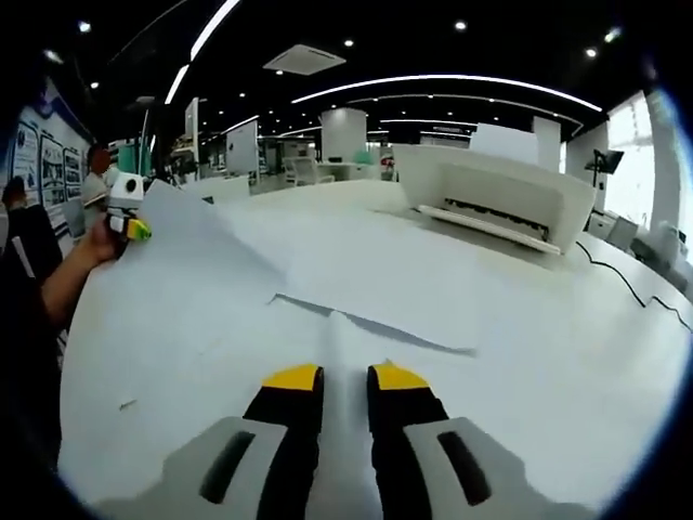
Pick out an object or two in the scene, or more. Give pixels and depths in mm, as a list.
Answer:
- white printer (486,195): 377 mm

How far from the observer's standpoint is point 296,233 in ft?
1.14

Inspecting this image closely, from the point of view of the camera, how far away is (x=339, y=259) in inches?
10.30

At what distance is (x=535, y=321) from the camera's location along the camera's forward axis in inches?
5.88

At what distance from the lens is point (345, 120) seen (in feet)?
16.26

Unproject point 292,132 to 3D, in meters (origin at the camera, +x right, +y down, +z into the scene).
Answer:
(-1.302, -3.253, 4.889)

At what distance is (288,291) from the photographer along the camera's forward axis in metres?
0.20

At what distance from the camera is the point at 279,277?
0.22 metres

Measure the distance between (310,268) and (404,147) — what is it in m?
0.32

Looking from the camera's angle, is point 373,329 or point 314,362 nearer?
point 314,362

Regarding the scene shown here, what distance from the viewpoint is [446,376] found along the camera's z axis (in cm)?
11.6

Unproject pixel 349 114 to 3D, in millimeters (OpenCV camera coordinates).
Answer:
(94, -3807, 4916)

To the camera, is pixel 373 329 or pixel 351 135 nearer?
pixel 373 329

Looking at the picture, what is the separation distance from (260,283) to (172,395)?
0.14 metres

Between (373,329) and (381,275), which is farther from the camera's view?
(381,275)

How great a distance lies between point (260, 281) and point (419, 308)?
0.15 metres

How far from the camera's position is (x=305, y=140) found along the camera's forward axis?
4.99 meters

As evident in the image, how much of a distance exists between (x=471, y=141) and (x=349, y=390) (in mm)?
723
